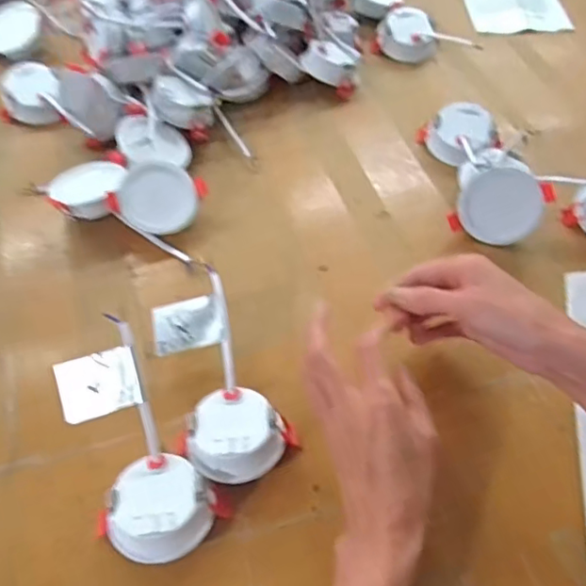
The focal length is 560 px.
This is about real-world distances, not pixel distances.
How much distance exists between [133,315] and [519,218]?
0.361 metres

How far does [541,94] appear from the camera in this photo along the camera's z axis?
68.8 centimetres

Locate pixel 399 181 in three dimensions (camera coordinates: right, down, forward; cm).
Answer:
(11.2, -11.7, 59.0)

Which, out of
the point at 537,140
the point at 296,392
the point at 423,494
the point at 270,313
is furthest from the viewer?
the point at 537,140

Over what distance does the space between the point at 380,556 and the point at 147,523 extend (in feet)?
0.488

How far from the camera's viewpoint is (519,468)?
0.420 meters

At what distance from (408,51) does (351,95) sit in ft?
0.330

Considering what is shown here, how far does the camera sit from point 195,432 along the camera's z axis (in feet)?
1.324

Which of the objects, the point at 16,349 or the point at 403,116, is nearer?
the point at 16,349

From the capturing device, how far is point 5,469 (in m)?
0.414

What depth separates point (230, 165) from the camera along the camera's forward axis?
0.600 metres

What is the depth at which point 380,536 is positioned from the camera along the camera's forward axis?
342 mm

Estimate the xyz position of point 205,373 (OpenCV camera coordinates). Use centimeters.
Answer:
(-7.2, 6.6, 46.3)

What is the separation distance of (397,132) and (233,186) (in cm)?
20.1

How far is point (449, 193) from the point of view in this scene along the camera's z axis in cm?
56.5

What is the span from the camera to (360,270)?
0.510 meters

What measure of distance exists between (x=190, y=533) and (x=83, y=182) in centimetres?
34.6

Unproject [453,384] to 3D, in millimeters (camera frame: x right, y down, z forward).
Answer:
(132, 75, 462)

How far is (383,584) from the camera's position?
328 millimetres

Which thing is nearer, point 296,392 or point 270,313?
point 296,392

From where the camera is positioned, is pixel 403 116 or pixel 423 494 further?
pixel 403 116

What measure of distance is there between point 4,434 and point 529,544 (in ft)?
1.281

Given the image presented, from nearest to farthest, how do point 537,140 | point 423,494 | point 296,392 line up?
point 423,494
point 296,392
point 537,140
